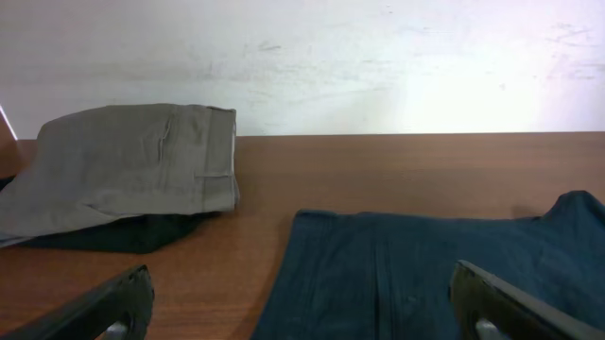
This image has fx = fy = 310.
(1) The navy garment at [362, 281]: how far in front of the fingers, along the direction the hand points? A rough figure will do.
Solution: approx. 6 in
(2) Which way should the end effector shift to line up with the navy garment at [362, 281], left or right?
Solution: right
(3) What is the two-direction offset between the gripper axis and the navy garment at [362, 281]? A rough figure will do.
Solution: 2 in to the right and 6 in down
